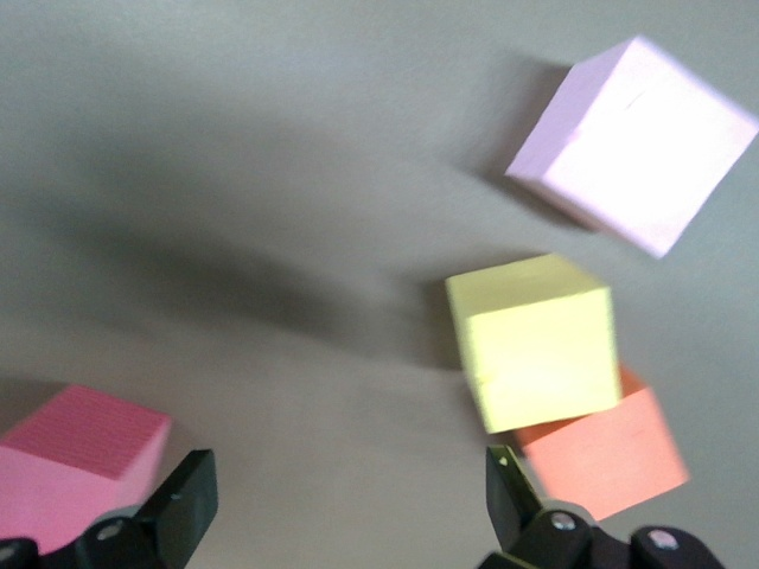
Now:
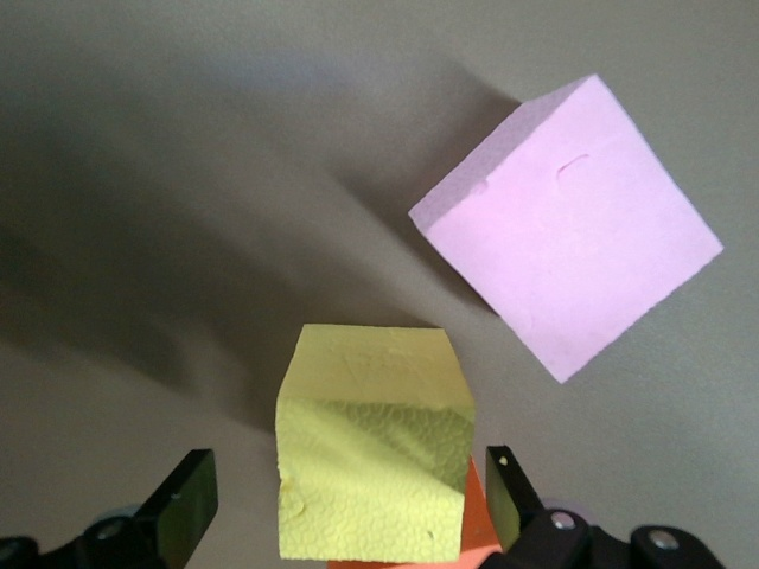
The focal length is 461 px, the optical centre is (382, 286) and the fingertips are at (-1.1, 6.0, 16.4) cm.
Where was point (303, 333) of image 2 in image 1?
[449, 283]
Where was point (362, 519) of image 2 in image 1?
[545, 390]
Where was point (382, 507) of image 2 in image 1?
[556, 378]
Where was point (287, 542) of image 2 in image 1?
[495, 419]
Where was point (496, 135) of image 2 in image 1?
[562, 96]
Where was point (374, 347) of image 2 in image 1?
[510, 277]
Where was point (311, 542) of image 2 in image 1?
[512, 415]
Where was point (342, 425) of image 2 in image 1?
[515, 324]
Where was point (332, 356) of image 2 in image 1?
[484, 288]
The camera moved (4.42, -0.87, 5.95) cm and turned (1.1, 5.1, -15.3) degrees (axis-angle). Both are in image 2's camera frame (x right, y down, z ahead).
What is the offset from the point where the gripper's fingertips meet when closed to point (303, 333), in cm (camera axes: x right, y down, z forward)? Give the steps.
Same point in image 1: (449, 283)
Lens distortion: small
Corrected for the turn = (449, 283) rotated by (-1.1, -5.1, 15.3) degrees = (405, 304)
Disparity in x = 405 − 303 = 102 px
Pixels from centre = 405 − 382 = 23 px
Depth = (focal length × move right − pixels from centre × move ahead) / disparity = (461 × 4.42 − 23 × 5.95) / 102 = (2037.62 − 136.85) / 102 = 1900.77 / 102 = 18.6 cm
Right of the camera = (x − centre x) × depth / focal length = (303 − 382) × 18.6 / 461 = -3.2 cm
Down from the camera = (y − centre y) × depth / focal length = (333 − 286) × 18.6 / 461 = 1.9 cm
Offset = (right, down, depth) − fingertips = (-3.2, 1.9, 18.6) − (-1.1, 6.0, 16.4) = (-2.1, -4.1, 2.2) cm
Would the fingertips close on that exact spot? no
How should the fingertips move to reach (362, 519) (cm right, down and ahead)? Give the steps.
Same point in image 1: (545, 390)
Lens distortion: small
Corrected for the turn = (545, 390) rotated by (-1.1, -5.1, 15.3) degrees = (468, 430)
Disparity in x = 468 − 362 = 106 px
Pixels from centre = 468 − 382 = 86 px
Depth = (focal length × move right − pixels from centre × move ahead) / disparity = (461 × 4.42 − 86 × 5.95) / 106 = (2037.62 − 511.7) / 106 = 1525.92 / 106 = 14.4 cm
Right of the camera = (x − centre x) × depth / focal length = (362 − 382) × 14.4 / 461 = -0.6 cm
Down from the camera = (y − centre y) × depth / focal length = (519 − 286) × 14.4 / 461 = 7.3 cm
Offset = (right, down, depth) − fingertips = (-0.6, 7.3, 14.4) − (-1.1, 6.0, 16.4) = (0.5, 1.3, -2.0) cm
Would the fingertips close on that exact spot? maybe
